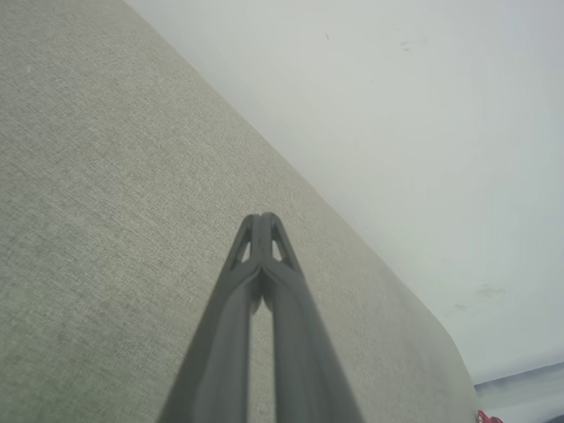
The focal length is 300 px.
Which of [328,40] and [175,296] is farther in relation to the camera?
[328,40]

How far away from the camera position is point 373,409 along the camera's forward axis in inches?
11.14

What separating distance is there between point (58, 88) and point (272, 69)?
441 mm

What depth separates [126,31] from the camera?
0.312 meters

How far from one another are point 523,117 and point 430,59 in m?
0.225

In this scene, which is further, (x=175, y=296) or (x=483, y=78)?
(x=483, y=78)

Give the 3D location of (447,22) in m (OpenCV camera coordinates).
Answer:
(0.286, -0.326, 0.496)

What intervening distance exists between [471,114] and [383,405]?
0.551 meters

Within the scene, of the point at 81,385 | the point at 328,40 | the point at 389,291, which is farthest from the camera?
the point at 328,40

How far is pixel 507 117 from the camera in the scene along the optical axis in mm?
575

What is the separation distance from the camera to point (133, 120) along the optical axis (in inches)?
9.56

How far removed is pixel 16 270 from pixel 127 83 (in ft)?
0.630

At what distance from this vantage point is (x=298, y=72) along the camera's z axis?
57.5cm

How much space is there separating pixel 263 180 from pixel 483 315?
3.055 feet

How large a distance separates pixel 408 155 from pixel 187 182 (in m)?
0.540

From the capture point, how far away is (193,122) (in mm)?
307

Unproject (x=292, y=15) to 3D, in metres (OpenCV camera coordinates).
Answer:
(0.020, -0.353, 0.518)

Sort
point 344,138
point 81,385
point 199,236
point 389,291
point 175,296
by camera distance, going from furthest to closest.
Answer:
point 344,138 → point 389,291 → point 199,236 → point 175,296 → point 81,385

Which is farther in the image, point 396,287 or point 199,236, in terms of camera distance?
point 396,287

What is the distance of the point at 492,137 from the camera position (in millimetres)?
601

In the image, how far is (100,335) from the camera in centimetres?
15.4

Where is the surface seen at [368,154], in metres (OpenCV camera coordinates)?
(0.191, -0.127, 0.656)

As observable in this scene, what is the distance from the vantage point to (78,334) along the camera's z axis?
0.486ft
